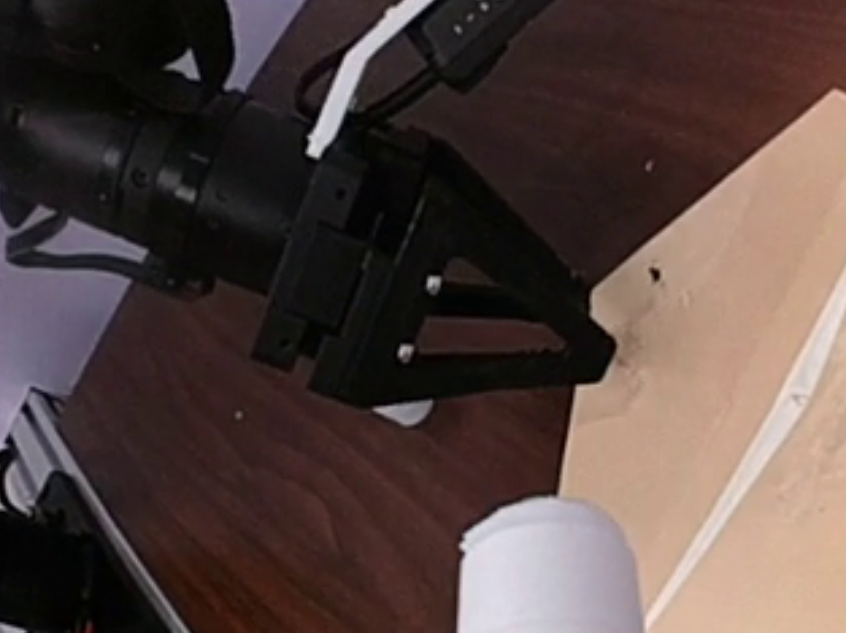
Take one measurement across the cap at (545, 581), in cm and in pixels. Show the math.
True size: about 2.0 cm
Edge pixels: (460, 585), (635, 578)
Apparent size = sqrt((635 - 460)^2 + (585 - 578)^2) = 175 px
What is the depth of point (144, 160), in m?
0.250
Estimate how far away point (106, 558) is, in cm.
46.1
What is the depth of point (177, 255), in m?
0.264
